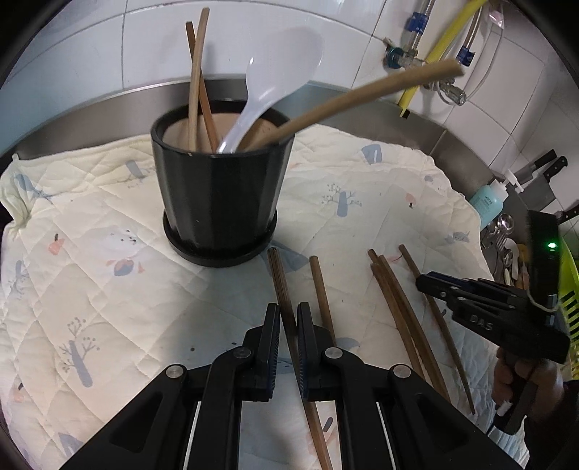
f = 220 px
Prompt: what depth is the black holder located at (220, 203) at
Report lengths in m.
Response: Around 0.134m

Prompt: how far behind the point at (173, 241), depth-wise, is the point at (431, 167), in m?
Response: Around 0.219m

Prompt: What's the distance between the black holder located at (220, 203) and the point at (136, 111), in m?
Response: Around 0.192m

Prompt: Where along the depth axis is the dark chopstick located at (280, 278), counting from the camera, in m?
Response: Around 0.191m

